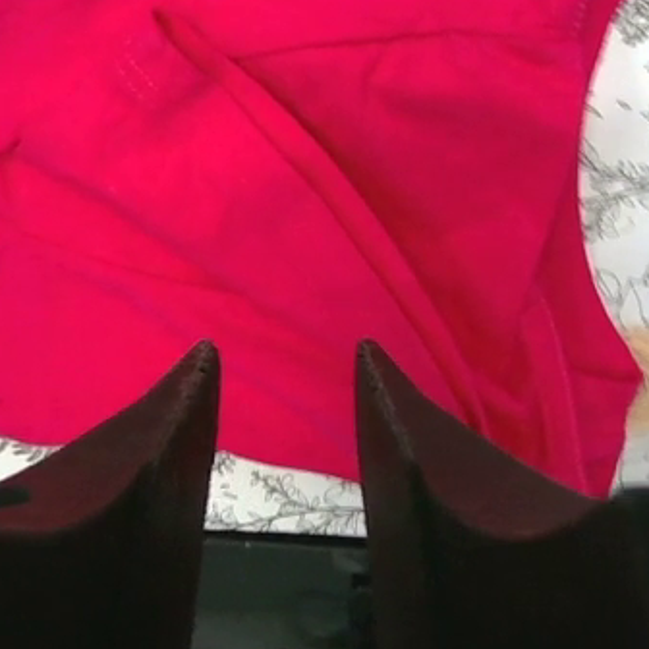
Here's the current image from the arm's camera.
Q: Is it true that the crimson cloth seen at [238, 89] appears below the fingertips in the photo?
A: No
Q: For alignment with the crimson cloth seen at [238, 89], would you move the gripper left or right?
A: Left
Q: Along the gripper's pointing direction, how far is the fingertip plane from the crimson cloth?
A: About 122 millimetres
